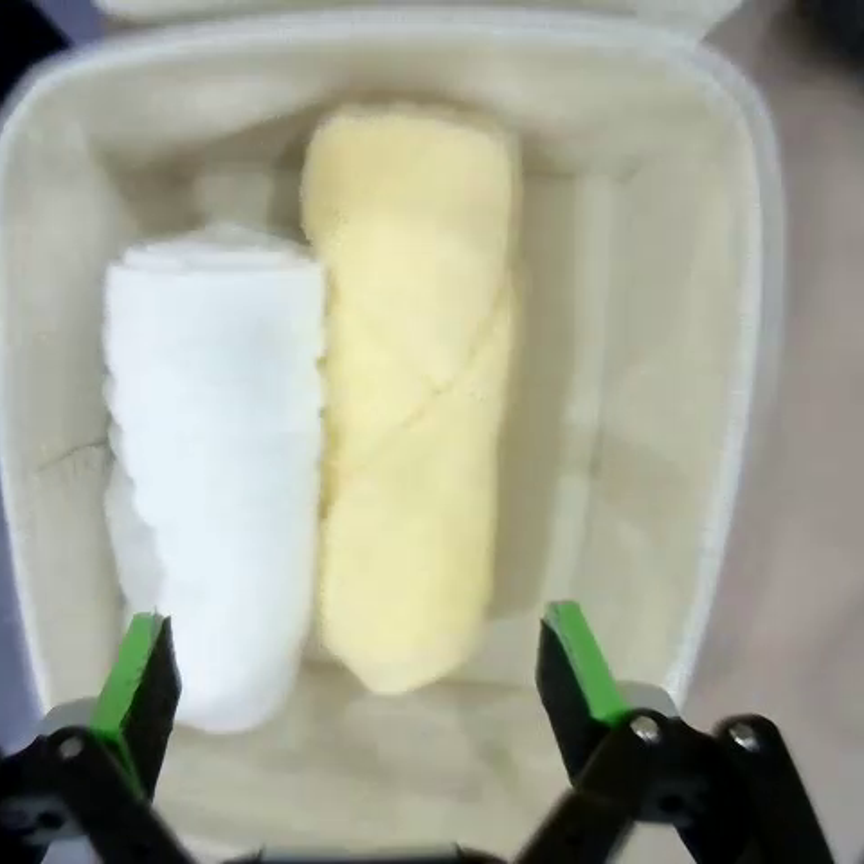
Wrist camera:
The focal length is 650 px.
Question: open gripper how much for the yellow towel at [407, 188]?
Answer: Best guess: 6.6 cm.

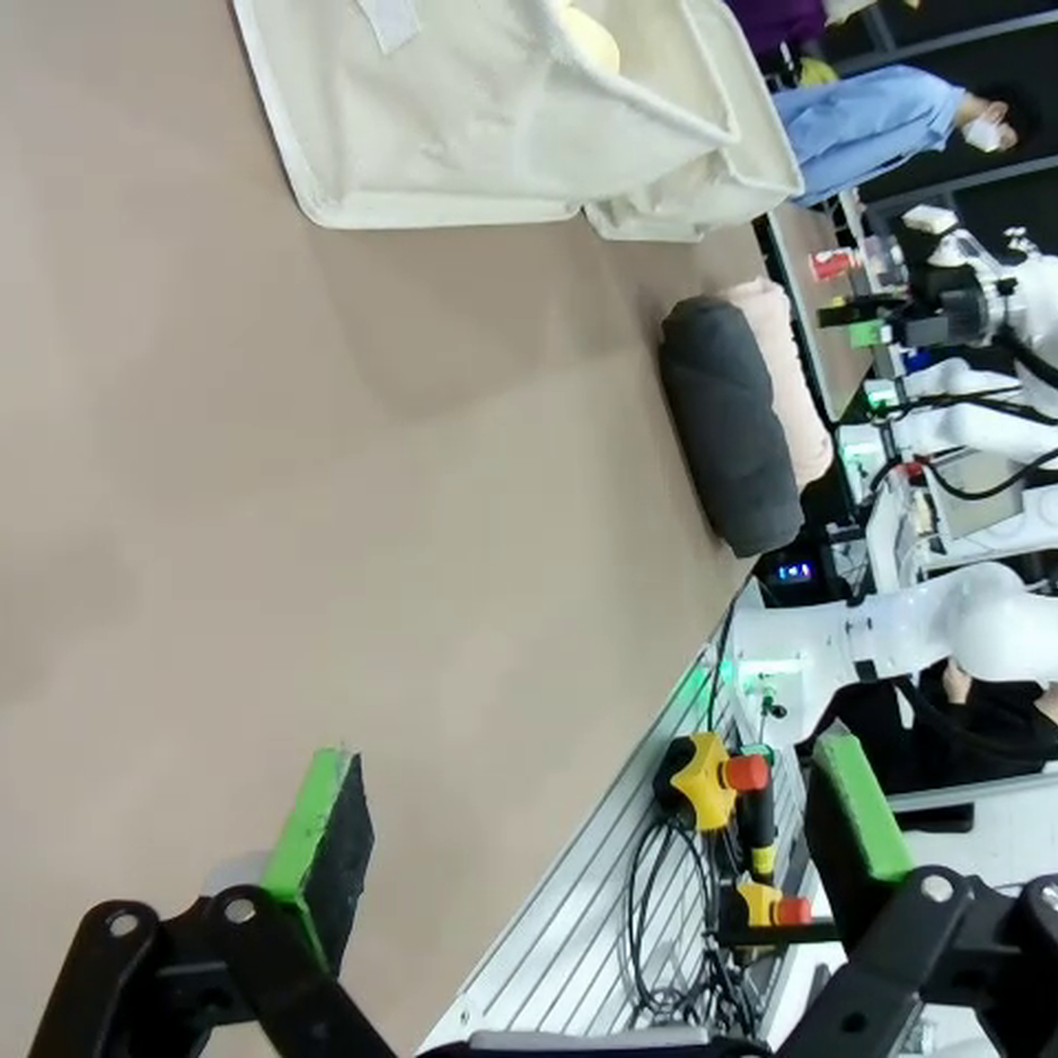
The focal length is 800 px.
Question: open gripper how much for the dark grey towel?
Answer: Best guess: 7.6 cm.

